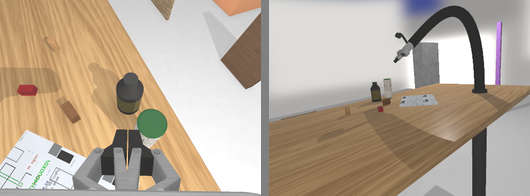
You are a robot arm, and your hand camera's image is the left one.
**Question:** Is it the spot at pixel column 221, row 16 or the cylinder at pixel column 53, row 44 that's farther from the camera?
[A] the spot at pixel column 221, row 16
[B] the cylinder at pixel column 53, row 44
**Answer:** [A]

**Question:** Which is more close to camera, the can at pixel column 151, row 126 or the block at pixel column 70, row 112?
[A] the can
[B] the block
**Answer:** [A]

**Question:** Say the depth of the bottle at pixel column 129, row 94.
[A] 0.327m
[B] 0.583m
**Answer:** [A]

